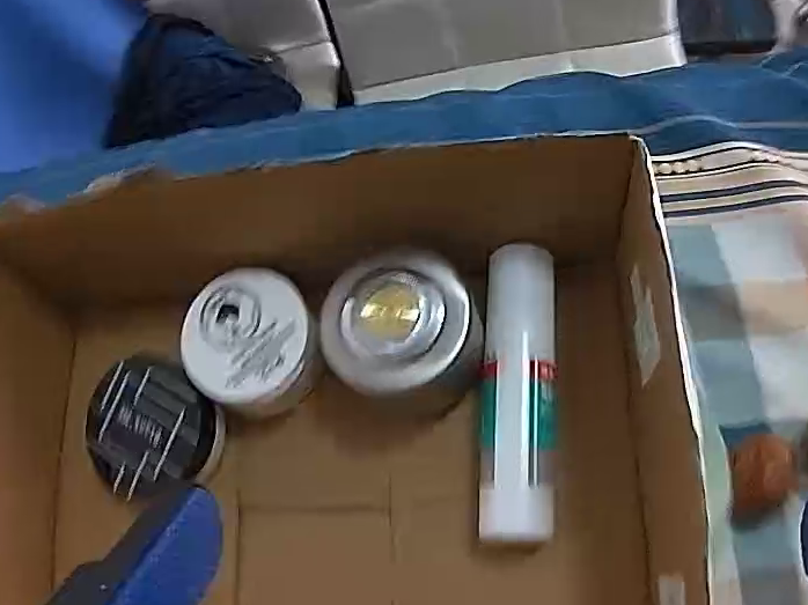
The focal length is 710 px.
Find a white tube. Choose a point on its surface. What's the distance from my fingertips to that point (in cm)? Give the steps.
Where the fingertips would meet: pixel (506, 463), depth ≈ 13.1 cm
White tube: pixel (521, 393), depth ≈ 30.9 cm
Forward = object depth − fingertip depth = 30.9 − 13.1 = 17.8 cm
Right of the fingertips ≈ 0.6 cm
Down from the fingertips ≈ 1.6 cm
Total distance = √(forward² + right² + down²) = √(17.8² + 0.6² + 1.6²) = 17.9 cm
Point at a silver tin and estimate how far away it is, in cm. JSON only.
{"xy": [398, 324], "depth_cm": 30.1}
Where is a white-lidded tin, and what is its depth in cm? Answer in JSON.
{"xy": [248, 340], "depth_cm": 32.3}
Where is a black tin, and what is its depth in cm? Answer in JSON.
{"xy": [151, 421], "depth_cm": 31.7}
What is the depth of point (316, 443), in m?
0.34
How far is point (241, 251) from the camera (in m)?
0.33
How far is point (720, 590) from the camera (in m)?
0.29
